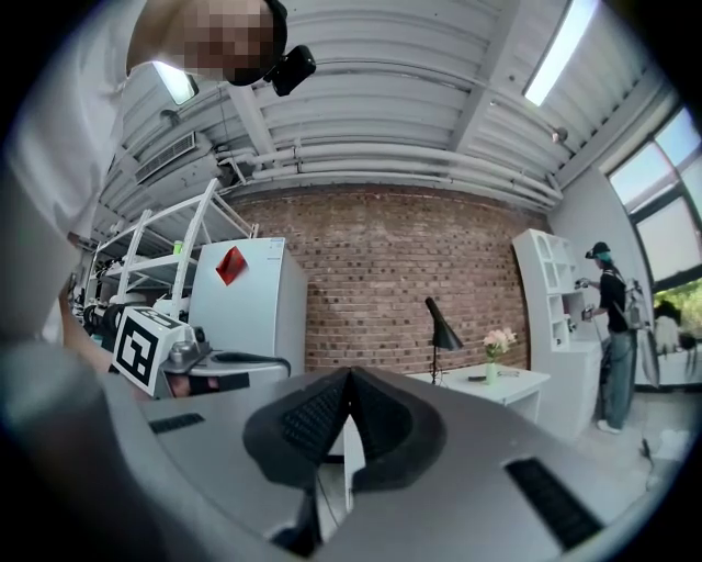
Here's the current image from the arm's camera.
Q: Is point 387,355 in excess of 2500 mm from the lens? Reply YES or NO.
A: NO
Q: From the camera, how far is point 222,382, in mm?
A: about 126 mm
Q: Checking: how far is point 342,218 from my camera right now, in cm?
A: about 148.5 cm
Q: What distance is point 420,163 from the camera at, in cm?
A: about 132.5 cm
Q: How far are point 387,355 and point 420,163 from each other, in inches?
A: about 68.7 in
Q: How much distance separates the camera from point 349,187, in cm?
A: about 159.7 cm
